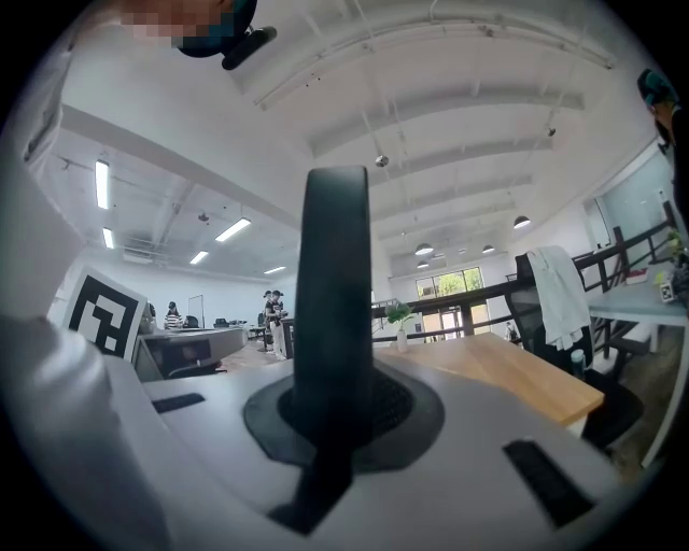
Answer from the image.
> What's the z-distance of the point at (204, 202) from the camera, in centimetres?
About 286.4 cm from the camera.
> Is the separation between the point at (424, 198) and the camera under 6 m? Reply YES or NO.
YES
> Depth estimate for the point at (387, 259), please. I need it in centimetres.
Its depth is about 625.9 cm.
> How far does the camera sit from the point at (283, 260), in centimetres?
That's 627.1 cm.
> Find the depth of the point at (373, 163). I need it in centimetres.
Depth: 287.2 cm.
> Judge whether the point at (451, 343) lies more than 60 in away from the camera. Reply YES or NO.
NO
